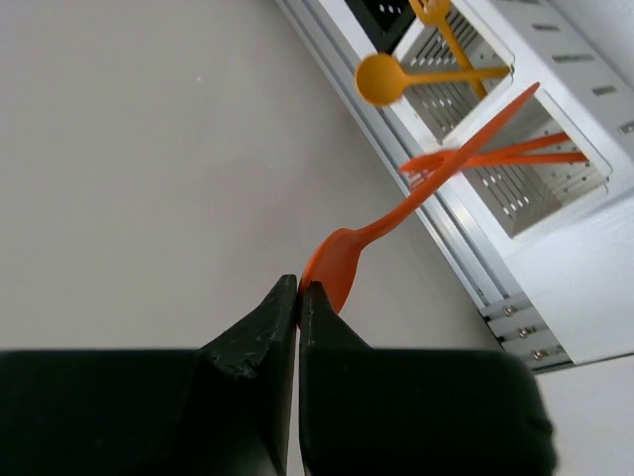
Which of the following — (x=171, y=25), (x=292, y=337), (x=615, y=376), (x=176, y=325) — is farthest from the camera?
(x=171, y=25)

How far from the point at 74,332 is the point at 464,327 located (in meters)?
0.43

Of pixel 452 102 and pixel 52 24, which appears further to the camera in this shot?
pixel 52 24

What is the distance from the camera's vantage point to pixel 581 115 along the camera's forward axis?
0.773 feet

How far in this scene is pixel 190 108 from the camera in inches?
18.55

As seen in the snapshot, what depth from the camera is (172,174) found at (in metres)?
0.42

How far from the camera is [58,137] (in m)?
0.39

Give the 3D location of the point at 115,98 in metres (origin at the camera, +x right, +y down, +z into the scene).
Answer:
(-0.227, -0.160, 0.433)

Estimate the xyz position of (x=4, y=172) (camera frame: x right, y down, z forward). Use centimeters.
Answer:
(-28.4, -6.3, 35.0)

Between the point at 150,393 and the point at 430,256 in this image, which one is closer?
the point at 150,393

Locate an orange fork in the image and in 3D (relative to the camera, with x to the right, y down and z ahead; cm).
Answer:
[496,155], at (13.6, -6.5, 29.3)

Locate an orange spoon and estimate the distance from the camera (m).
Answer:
(341, 260), 0.156 m

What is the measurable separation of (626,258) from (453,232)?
18.6 centimetres

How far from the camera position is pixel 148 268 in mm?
366

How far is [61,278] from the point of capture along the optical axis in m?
0.33

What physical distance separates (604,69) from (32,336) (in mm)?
488

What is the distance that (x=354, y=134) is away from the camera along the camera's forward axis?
57.4 centimetres

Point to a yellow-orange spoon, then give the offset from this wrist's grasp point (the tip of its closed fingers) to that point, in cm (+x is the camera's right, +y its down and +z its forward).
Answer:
[382,79], offset (6.0, -14.8, 16.5)

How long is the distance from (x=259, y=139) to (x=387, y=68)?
0.736ft

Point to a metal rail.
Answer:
(396,170)

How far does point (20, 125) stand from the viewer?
0.38m
